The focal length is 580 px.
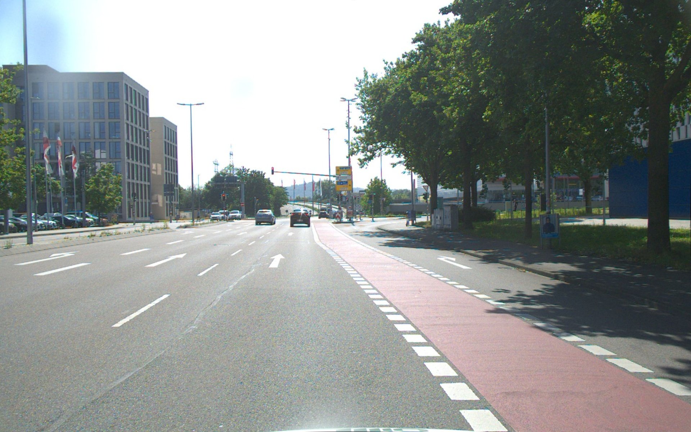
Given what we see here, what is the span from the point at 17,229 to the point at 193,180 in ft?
45.4

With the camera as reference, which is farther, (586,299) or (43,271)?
(43,271)

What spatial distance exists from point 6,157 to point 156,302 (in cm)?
3512

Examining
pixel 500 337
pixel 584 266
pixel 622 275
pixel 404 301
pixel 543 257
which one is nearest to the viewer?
pixel 500 337

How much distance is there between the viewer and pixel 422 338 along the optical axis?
706cm

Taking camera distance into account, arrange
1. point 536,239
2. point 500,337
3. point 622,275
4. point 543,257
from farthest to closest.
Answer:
point 536,239
point 543,257
point 622,275
point 500,337

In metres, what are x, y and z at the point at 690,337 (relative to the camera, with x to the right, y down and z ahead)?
(4.27, 1.50, 7.32)

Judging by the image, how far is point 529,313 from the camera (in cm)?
895

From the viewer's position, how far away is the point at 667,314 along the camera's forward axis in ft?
29.3

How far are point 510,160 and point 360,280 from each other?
2177cm

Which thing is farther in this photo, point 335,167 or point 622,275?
point 335,167

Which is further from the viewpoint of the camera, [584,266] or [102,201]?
[102,201]

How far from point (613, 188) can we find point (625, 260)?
3215 cm

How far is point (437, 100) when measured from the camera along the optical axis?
29906mm

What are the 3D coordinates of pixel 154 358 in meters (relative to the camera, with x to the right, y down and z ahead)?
(-2.06, 1.46, 6.10)

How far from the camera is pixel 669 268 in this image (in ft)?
46.9

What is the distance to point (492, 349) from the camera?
657 centimetres

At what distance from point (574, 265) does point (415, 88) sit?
20266 mm

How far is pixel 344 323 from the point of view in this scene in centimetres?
805

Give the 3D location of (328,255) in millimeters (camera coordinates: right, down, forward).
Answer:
(-790, 1405, 20043)

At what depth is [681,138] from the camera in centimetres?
3699

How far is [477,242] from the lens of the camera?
25735 mm

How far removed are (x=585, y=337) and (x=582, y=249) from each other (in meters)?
13.3
